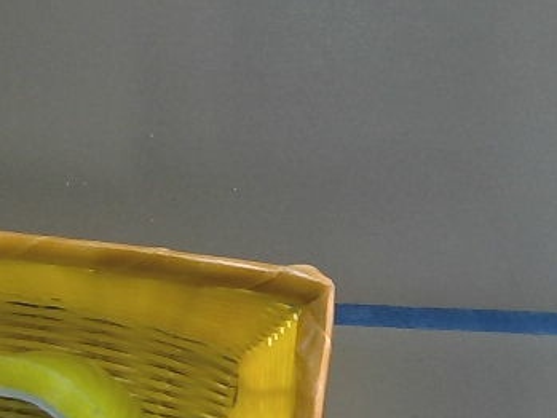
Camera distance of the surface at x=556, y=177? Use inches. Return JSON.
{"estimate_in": 13.3}
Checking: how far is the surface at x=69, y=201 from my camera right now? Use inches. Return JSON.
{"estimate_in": 13.9}
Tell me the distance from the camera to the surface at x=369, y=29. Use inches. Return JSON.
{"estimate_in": 13.9}
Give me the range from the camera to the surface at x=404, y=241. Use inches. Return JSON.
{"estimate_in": 13.3}
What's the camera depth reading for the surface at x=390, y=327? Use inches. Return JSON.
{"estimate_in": 13.1}
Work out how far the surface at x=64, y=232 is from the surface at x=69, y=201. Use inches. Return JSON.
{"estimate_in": 0.6}
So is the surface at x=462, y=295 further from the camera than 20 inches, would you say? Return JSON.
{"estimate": false}
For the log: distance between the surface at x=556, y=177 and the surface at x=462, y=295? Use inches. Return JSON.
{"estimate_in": 2.7}
